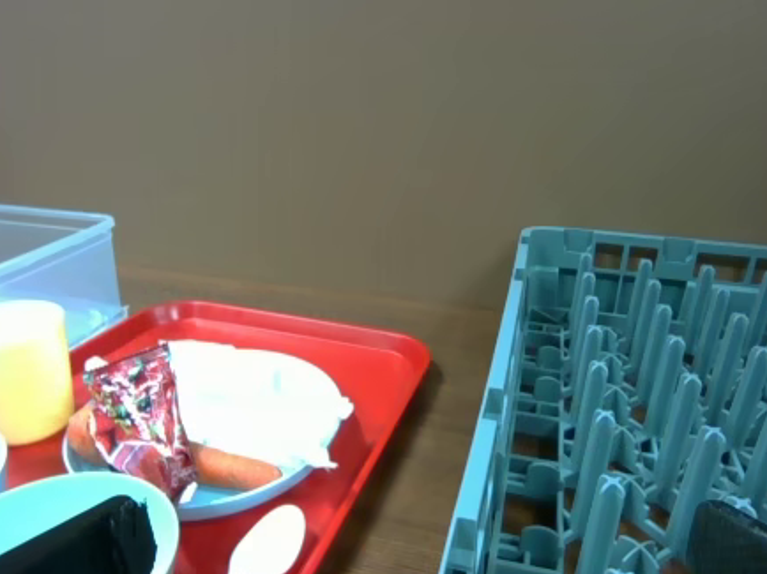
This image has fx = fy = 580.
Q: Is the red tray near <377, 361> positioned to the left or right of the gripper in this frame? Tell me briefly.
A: Confirmed: left.
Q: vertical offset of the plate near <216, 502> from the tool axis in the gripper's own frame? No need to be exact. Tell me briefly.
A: You'd move 6 inches down.
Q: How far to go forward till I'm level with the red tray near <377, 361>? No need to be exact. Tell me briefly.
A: About 15 inches, forward only.
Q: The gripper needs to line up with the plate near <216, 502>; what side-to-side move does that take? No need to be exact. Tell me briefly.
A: Probably 5 inches to the left.
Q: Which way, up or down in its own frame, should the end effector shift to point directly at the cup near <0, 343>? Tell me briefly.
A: The gripper should go down.
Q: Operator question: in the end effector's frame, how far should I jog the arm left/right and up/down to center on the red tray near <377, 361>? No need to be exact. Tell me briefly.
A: Move 2 inches to the left and 7 inches down.
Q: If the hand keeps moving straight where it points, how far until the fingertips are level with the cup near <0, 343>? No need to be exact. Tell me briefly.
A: Roughly 10 inches ahead of the tips.
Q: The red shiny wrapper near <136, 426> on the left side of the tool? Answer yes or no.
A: yes
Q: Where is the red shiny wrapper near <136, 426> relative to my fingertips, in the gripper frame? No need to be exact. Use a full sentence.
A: The gripper should go 7 inches to the left, 5 inches down and 9 inches forward.
